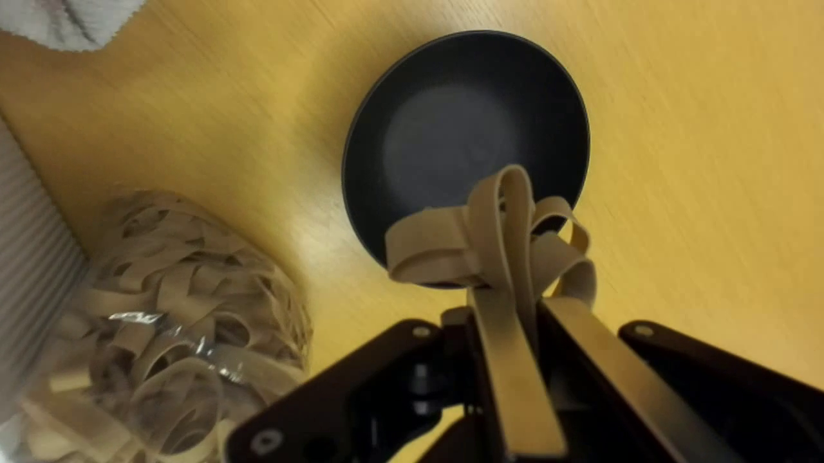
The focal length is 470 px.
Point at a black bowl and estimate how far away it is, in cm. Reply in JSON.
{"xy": [450, 141], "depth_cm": 35.9}
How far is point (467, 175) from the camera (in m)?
0.374
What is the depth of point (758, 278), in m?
0.517
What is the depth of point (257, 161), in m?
0.335
